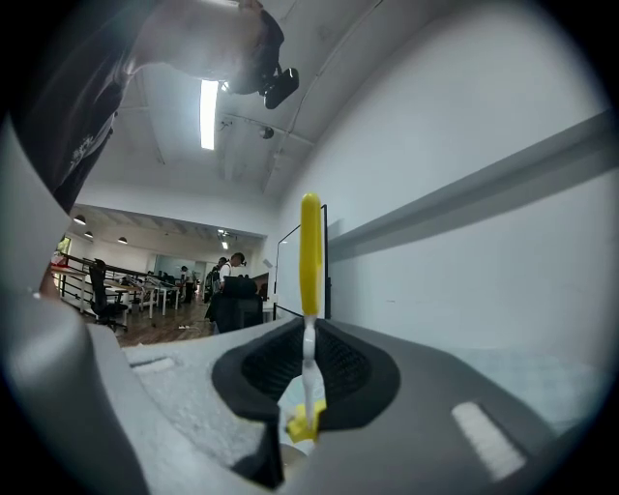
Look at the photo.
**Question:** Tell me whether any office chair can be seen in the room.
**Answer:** Yes, there is a dark office chair on the left side of the room.

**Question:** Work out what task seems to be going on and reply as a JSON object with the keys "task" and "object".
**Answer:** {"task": "holding or handling an object with the gripper", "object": "slim item with a yellow handle"}

**Question:** Which of these is closer to the viewer: point (229, 158) or point (279, 293)?
**Answer:** Point (279, 293).

**Question:** How far away does the yellow brush at (310, 254) sit from the point where this was shot? A rough figure will do.
**Answer:** 0.1 m.

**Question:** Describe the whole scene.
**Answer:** A fisheye view from a gripper shows a slim object with a yellow handle standing upright in the middle, near the gripper's dark jaws. A person leans in at the upper left, and behind them is an open office-like room with desks, a chair and other people. A white wall with a ledge fills the right side.

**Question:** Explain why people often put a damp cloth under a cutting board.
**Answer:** A damp cloth keeps the board from sliding around while you cut.

